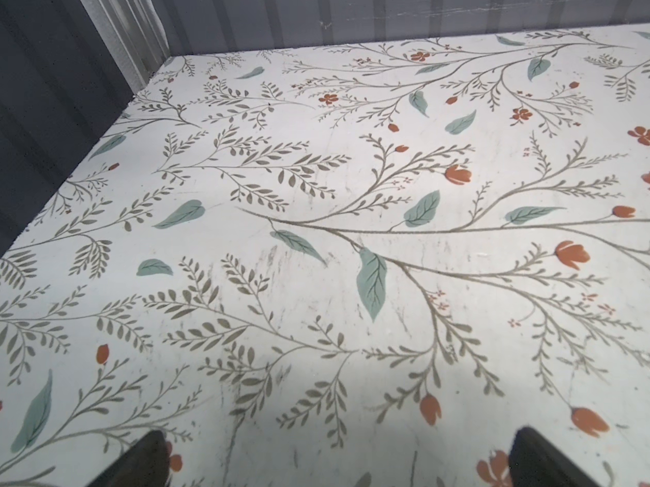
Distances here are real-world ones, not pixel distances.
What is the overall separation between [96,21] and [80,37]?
0.090ft

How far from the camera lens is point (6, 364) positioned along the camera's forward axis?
0.586 ft

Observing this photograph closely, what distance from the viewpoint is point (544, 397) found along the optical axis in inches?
5.16

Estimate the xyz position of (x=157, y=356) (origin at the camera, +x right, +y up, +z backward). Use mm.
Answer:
(-79, -50, -169)

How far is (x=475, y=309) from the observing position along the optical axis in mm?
157

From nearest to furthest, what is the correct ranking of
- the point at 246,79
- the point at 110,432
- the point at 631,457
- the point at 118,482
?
the point at 118,482 < the point at 631,457 < the point at 110,432 < the point at 246,79

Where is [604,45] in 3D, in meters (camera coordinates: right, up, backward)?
(0.224, 0.148, -0.272)

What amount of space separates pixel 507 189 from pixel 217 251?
6.69 inches

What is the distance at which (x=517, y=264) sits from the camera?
16.7cm

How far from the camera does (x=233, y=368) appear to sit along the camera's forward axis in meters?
0.159

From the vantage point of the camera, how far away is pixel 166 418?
5.91 inches

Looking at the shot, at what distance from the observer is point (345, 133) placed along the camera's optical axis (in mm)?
253

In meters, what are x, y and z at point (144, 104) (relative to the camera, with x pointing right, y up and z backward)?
(-0.162, 0.117, -0.323)

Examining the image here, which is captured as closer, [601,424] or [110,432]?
[601,424]

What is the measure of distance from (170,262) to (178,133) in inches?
4.99

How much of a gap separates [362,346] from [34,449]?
5.70 inches

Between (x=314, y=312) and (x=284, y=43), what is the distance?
336 mm

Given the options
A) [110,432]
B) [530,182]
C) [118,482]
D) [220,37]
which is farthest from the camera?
[220,37]

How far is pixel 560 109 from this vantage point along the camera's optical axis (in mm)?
233

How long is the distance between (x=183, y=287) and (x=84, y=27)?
31.5 centimetres

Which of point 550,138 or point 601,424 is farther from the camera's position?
point 550,138

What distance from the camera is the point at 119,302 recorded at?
0.191 meters

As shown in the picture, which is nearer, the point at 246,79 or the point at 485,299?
the point at 485,299
